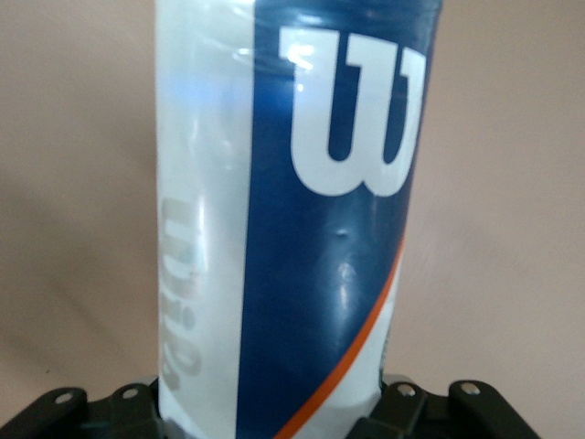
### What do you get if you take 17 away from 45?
28

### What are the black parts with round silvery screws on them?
The gripper's jaws

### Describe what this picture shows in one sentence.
A shiny blue and white cylindrical container with a large white W and an orange stripe stands between black gripper parts against a plain beige background.

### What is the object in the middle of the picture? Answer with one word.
Can

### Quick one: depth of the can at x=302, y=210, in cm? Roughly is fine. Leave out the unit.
10

